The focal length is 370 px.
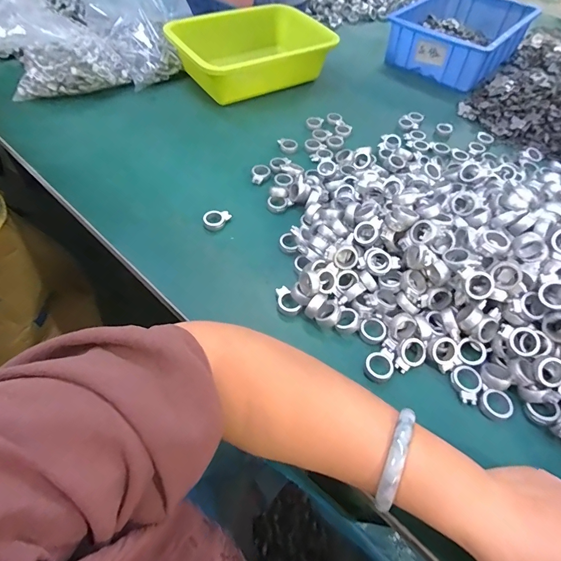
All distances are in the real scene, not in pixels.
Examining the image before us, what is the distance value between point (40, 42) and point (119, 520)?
66.2 centimetres

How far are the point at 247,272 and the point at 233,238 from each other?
0.173 feet

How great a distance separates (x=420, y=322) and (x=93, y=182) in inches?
17.66

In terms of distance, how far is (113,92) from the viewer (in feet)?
2.016

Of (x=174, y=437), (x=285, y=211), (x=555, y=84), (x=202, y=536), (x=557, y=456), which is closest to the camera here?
(x=174, y=437)

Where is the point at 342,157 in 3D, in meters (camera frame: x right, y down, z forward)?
(0.090, -0.178, 0.530)

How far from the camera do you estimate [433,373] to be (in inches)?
13.88

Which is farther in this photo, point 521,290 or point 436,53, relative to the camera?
point 436,53

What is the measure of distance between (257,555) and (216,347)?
2.510 feet

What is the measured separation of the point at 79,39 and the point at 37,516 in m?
0.666

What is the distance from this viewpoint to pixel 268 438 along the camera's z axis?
0.252 metres

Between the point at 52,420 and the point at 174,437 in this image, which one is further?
the point at 174,437

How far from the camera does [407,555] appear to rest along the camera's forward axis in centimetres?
33.1

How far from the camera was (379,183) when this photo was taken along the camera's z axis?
1.419ft

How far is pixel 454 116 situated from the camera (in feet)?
2.096

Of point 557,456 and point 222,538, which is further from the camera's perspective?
point 557,456

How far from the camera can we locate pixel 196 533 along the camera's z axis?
0.259 meters

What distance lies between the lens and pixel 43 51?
55.6 centimetres

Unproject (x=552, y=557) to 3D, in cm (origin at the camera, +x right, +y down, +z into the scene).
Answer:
(15.8, 16.0, 22.5)

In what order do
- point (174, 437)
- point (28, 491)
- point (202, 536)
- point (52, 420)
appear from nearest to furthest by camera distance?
point (28, 491) < point (52, 420) < point (174, 437) < point (202, 536)

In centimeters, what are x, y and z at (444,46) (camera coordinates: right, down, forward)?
(29.5, -42.1, 64.8)

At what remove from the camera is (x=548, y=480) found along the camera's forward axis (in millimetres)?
259

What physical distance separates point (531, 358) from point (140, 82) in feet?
2.216
